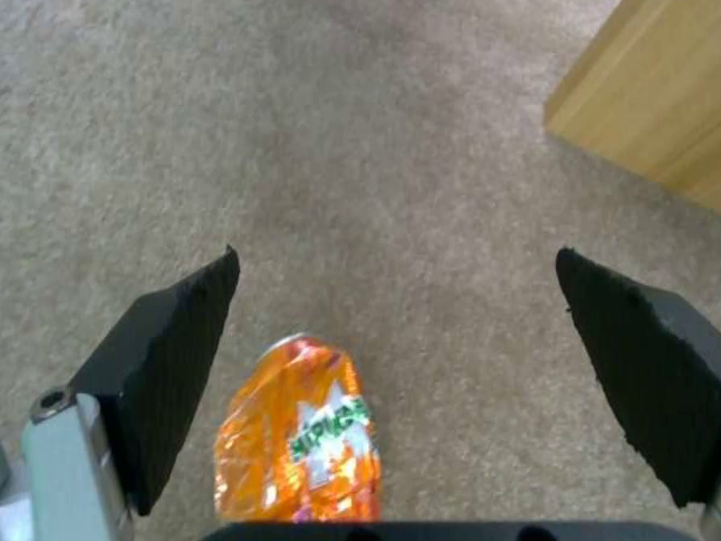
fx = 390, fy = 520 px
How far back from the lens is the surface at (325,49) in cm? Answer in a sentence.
In this image, the depth of the surface at (325,49) is roughly 32.2 centimeters.
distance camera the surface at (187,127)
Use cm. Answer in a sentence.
The z-distance from the camera to the surface at (187,127) is 28.3 centimeters.
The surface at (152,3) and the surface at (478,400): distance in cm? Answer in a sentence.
Going straight from the surface at (152,3) to the surface at (478,400) covers 33.1 centimeters.
